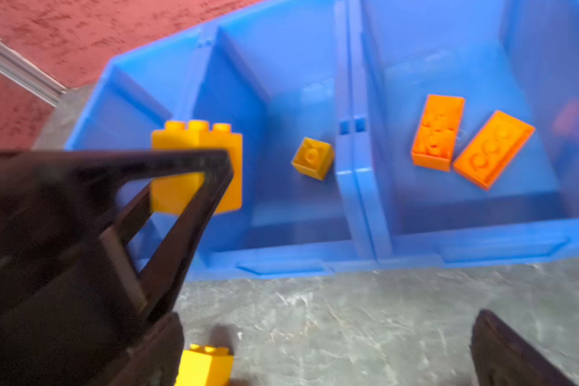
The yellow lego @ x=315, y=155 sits 30.6 centimetres from the camera.
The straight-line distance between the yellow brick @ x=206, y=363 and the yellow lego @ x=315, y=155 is 19.1 centimetres.
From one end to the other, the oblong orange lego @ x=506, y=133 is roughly 6.7 centimetres.
